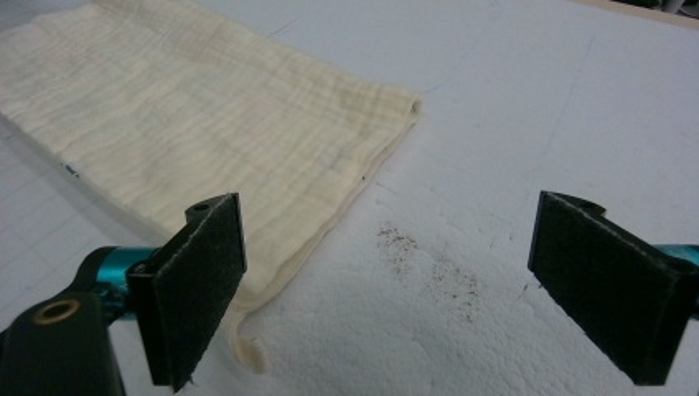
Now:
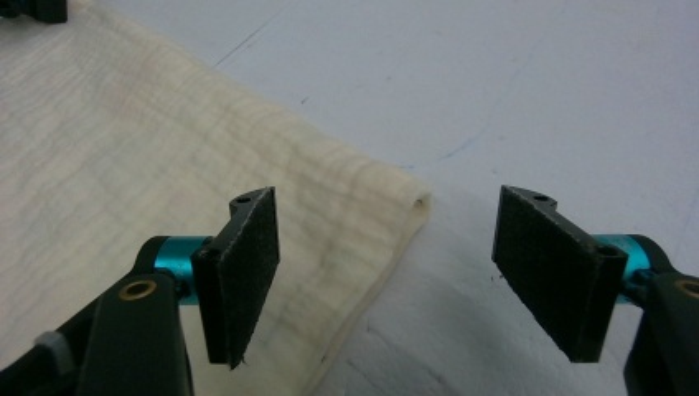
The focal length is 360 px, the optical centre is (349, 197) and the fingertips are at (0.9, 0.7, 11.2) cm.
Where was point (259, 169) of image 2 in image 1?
[313, 89]
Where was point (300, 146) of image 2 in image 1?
[341, 76]
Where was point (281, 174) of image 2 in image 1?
[329, 91]
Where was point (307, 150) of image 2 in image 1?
[346, 78]
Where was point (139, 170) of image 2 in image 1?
[223, 91]
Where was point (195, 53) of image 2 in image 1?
[249, 30]
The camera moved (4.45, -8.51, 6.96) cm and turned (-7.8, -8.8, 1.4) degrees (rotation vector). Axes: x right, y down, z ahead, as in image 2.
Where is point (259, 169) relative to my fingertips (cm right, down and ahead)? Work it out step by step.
Same point in image 1: (313, 89)
Lens distortion: small
Corrected for the turn = (313, 89) rotated by (7.8, 8.8, -1.4) degrees = (365, 34)
Shift in y = 34 − 169 = -135 px
Pixels from centre = 34 − 197 = -163 px
Depth = (focal length × move down − pixels from centre × move ahead) / shift = (360 × (-8.51) − (-163) × 6.96) / (-135) = (-3063.6 − (-1134.48)) / (-135) = -1929.12 / (-135) = 14.3 cm
Right of the camera = (x − centre x) × depth / focal length = (259 − 349) × 14.3 / 360 = -3.6 cm
Down from the camera = (y − centre y) × depth / focal length = (169 − 197) × 14.3 / 360 = -1.1 cm
Offset = (right, down, depth) − fingertips = (-3.6, -1.1, 14.3) − (0.9, 0.7, 11.2) = (-4.5, -1.8, 3.1) cm
Between the fingers? no
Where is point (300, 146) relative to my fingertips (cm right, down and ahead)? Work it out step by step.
Same point in image 1: (341, 76)
Lens distortion: small
Corrected for the turn = (341, 76) rotated by (7.8, 8.8, -1.4) degrees = (394, 17)
Shift in y = 17 − 146 = -129 px
Pixels from centre = 17 − 197 = -180 px
Depth = (focal length × move down − pixels from centre × move ahead) / shift = (360 × (-8.51) − (-180) × 6.96) / (-129) = (-3063.6 − (-1252.8)) / (-129) = -1810.8 / (-129) = 14.0 cm
Right of the camera = (x − centre x) × depth / focal length = (300 − 349) × 14.0 / 360 = -1.9 cm
Down from the camera = (y − centre y) × depth / focal length = (146 − 197) × 14.0 / 360 = -2.0 cm
Offset = (right, down, depth) − fingertips = (-1.9, -2.0, 14.0) − (0.9, 0.7, 11.2) = (-2.8, -2.7, 2.8) cm
Between the fingers? no
